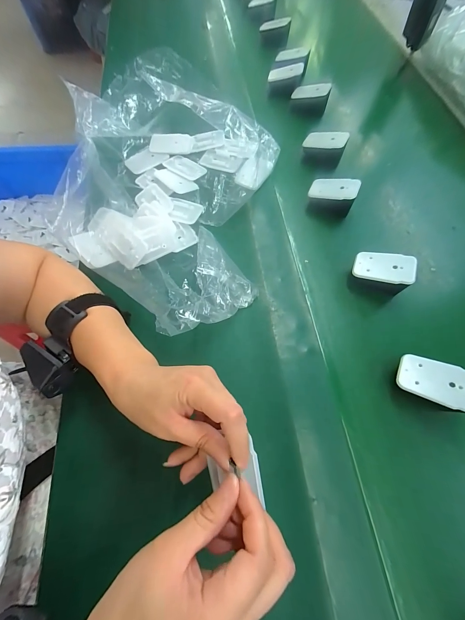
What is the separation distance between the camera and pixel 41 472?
27.2 centimetres

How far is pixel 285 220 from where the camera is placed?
39.8 cm

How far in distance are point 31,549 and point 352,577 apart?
292 millimetres

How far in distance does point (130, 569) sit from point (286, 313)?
0.261 metres

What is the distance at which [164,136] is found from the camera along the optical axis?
45.1 cm

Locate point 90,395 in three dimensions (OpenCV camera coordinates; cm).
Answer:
(-15.4, 9.3, 28.7)

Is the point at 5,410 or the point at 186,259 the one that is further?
the point at 186,259

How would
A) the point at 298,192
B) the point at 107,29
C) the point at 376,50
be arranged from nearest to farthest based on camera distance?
the point at 298,192
the point at 376,50
the point at 107,29

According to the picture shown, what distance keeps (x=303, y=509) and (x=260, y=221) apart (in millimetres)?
350

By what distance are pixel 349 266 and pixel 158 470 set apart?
13.49 inches

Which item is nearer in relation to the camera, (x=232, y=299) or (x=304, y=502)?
(x=304, y=502)

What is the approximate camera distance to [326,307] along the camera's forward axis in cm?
34.5

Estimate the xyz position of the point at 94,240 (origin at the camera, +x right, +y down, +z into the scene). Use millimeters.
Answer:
(-194, -98, 371)

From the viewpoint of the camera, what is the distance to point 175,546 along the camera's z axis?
0.538 ft

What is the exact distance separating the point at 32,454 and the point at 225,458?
0.223 meters

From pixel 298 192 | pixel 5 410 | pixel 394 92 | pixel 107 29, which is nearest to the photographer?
pixel 5 410

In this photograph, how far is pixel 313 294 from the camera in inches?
13.97

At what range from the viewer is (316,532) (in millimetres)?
240

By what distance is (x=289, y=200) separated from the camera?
16.35 inches

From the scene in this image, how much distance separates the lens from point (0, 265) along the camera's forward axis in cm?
25.3

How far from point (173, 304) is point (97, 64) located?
2022 mm

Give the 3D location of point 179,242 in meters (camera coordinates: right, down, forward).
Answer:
(-0.075, -0.096, 0.374)

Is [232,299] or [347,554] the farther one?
[232,299]
